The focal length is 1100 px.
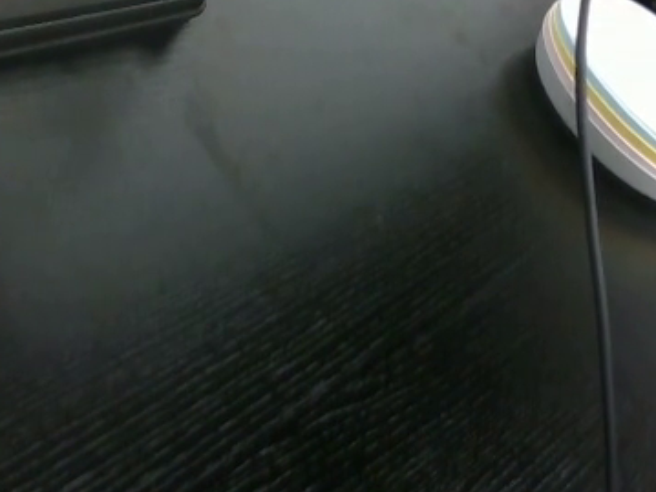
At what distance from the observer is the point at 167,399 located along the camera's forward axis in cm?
40.8

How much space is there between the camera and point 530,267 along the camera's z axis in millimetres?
601

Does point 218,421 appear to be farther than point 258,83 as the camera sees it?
No

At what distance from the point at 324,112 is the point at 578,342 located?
180 mm

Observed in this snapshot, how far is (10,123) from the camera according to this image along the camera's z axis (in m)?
0.460

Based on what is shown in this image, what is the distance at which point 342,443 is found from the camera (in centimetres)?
44.2

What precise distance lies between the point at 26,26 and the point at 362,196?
0.182 meters

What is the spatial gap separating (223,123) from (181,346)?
14.3cm

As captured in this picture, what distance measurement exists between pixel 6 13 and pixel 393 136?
0.220m

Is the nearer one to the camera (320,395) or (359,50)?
(320,395)

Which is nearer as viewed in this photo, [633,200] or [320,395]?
[320,395]

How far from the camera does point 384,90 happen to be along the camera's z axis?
0.635 metres

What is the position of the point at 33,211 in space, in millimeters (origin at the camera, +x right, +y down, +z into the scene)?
(-117, -14, 436)

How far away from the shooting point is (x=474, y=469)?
18.70 inches

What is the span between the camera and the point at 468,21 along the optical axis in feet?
2.479

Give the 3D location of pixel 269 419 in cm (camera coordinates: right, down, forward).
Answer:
(-2.3, 6.7, 42.8)

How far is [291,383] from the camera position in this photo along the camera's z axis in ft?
1.469

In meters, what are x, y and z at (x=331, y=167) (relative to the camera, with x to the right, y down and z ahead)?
(0.002, -0.040, 0.558)

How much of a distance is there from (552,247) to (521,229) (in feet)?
0.074

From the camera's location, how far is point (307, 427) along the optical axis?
0.438 meters

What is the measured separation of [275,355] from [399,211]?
142 mm
